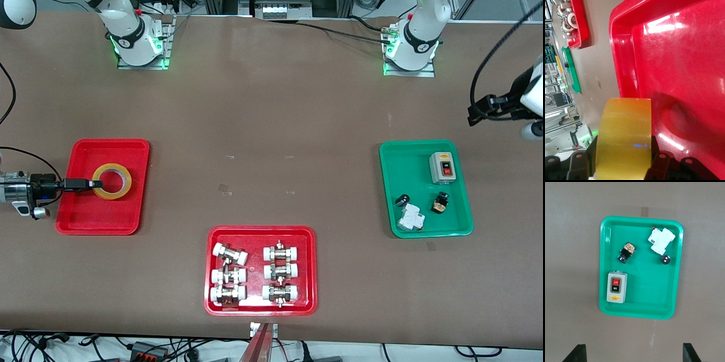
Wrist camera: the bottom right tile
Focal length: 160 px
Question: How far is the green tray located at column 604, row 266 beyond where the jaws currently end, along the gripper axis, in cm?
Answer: 38.8 cm more.

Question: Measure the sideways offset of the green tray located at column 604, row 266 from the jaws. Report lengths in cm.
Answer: Maybe 12.7 cm left.

